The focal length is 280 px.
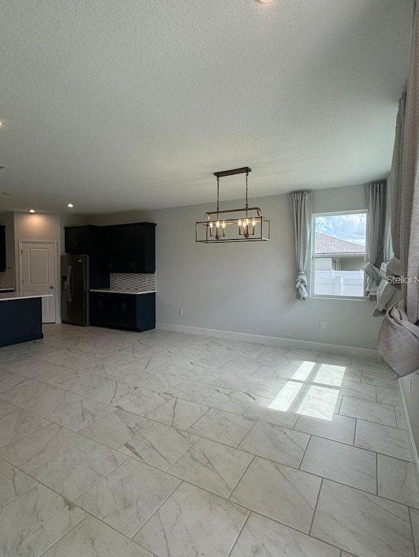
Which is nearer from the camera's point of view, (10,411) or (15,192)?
(10,411)

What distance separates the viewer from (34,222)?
7109mm

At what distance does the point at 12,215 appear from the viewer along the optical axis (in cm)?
688

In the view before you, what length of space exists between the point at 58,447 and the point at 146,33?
2967mm

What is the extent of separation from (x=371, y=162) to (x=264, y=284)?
8.57 ft

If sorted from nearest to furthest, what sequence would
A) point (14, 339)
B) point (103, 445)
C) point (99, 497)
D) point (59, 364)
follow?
point (99, 497), point (103, 445), point (59, 364), point (14, 339)

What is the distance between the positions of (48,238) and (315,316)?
21.6 ft

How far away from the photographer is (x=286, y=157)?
136 inches

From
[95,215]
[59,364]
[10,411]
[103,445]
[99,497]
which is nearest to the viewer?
[99,497]

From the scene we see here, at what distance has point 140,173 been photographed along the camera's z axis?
4010 millimetres

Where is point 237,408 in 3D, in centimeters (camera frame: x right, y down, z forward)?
(29, 136, 296)

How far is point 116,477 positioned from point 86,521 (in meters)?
0.36

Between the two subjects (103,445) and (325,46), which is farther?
(103,445)

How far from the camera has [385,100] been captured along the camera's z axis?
2.27 meters

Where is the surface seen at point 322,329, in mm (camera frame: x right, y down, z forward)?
(1974, 887, 4942)

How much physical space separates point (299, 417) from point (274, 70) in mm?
2943

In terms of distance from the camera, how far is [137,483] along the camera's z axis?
193 centimetres

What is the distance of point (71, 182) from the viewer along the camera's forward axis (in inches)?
174

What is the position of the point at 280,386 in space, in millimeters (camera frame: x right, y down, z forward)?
(877, 1338, 3512)

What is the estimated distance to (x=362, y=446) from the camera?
234 centimetres

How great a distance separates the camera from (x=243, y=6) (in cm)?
143

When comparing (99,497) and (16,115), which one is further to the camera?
(16,115)

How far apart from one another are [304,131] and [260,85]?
2.97 feet
